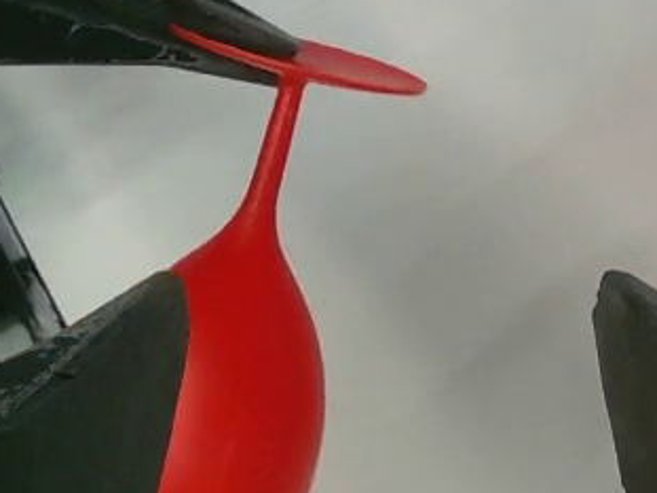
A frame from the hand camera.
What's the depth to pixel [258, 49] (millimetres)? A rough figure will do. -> Around 230 millimetres.
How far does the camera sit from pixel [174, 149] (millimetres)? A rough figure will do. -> Close to 568 millimetres.
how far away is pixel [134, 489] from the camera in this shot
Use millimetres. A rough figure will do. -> About 122 millimetres.
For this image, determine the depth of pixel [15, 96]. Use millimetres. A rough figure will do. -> Maybe 608 millimetres.
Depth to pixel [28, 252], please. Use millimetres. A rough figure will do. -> I'd say 537 millimetres.
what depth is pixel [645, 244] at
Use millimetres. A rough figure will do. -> Pixel [645, 244] sits about 497 millimetres away.
